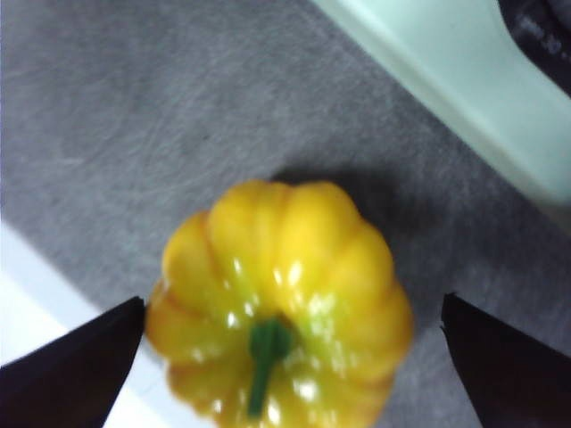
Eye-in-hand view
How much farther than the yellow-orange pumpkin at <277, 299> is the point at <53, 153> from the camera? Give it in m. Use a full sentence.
The point at <53, 153> is more remote from the camera than the yellow-orange pumpkin at <277, 299> by 0.060 metres.

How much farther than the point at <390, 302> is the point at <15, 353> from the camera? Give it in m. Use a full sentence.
The point at <15, 353> is more remote from the camera than the point at <390, 302> by 0.074 metres.

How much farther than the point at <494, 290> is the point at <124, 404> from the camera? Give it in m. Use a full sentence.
The point at <124, 404> is more remote from the camera than the point at <494, 290> by 0.030 metres.

